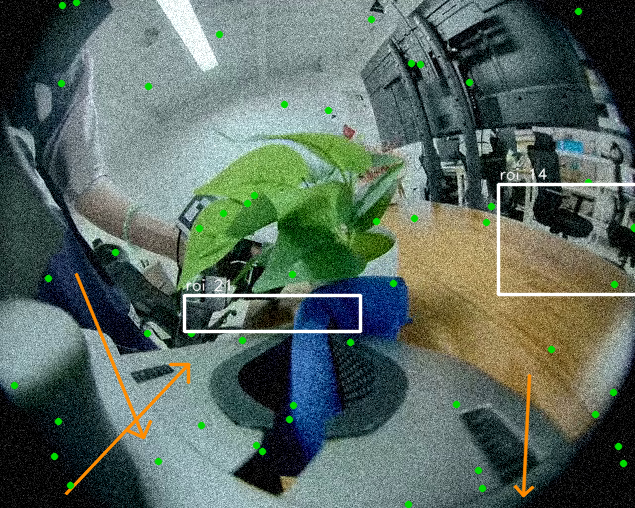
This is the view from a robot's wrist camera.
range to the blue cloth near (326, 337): 86 mm
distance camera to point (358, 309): 103 mm
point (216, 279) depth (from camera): 155 mm
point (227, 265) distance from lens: 165 mm
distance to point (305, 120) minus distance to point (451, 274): 1422 mm
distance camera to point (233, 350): 62 mm
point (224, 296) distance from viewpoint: 157 mm
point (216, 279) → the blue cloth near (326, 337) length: 142 mm
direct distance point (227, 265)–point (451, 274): 290 mm
